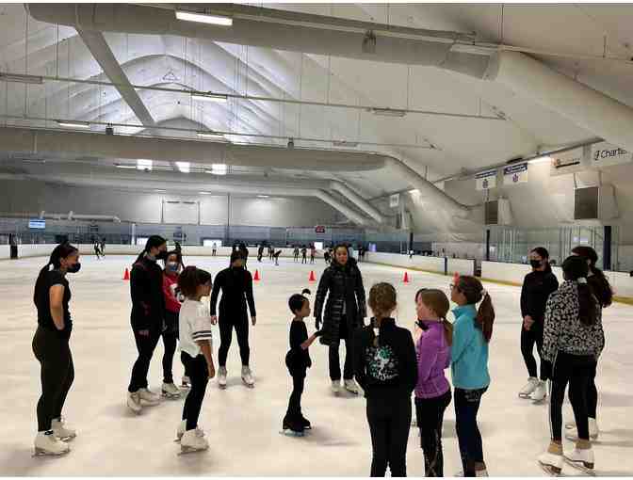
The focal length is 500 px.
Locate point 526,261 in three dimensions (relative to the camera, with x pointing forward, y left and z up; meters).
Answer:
(18.67, -7.84, -0.79)

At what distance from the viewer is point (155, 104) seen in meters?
30.2

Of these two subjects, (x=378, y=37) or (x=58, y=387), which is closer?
(x=58, y=387)

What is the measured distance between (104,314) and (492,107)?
1238cm

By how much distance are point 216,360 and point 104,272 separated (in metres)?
15.9

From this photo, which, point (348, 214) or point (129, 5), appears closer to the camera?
point (129, 5)

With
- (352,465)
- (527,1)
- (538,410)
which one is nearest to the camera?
(352,465)

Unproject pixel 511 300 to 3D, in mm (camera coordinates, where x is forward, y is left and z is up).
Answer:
(13820, -5411, -1682)

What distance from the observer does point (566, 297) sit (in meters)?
3.43

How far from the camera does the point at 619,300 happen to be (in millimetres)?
14281

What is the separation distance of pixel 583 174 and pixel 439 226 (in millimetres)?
12397

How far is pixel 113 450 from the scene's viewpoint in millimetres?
3637

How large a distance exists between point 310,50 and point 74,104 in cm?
1705

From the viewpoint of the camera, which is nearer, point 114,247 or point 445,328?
point 445,328

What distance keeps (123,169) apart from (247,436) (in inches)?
1259

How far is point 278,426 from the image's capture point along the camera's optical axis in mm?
4176

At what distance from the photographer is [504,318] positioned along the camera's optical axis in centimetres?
1054

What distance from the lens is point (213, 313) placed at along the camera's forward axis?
4.60 metres

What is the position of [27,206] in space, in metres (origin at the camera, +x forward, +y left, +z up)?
(37.41, 21.63, 2.51)

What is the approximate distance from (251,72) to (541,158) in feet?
38.3

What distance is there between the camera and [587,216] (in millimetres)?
15914

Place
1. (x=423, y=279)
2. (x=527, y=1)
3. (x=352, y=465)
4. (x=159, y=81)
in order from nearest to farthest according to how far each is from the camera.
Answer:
1. (x=352, y=465)
2. (x=527, y=1)
3. (x=423, y=279)
4. (x=159, y=81)

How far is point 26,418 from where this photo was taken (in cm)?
426
